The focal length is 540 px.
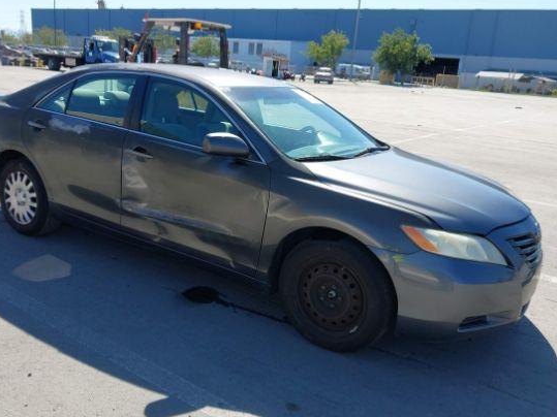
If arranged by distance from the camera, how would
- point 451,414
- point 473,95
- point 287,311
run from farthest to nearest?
point 473,95 > point 287,311 > point 451,414

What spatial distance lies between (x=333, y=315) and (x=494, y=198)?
1306 millimetres

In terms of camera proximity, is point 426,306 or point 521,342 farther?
point 521,342

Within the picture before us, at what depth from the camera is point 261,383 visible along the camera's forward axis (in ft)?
10.0

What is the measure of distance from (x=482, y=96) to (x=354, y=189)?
155 feet

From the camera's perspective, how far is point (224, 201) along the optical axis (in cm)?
363

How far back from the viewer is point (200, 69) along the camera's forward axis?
4367 mm

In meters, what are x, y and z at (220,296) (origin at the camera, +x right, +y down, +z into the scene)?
(-0.44, 0.66, 4.09)

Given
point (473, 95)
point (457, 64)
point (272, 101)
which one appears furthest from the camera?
point (457, 64)

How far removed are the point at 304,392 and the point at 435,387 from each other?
0.77 meters

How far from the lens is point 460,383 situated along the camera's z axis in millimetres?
3223

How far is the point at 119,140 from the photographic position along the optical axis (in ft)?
13.5

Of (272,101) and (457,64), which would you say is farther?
(457,64)

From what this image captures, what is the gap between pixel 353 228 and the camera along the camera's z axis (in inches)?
125

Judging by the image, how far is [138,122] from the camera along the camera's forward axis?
13.5 feet

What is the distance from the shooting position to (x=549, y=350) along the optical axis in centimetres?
366

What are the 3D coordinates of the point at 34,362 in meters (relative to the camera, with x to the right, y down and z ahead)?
(-1.39, 0.88, 3.07)

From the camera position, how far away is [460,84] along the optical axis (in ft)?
225

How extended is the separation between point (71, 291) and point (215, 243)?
1179 millimetres

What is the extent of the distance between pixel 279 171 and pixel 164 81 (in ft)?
4.31

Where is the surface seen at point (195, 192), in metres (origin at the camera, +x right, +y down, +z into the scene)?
(-0.57, -0.11, 3.75)

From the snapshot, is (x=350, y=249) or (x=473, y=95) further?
(x=473, y=95)

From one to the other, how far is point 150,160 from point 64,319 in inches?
49.2
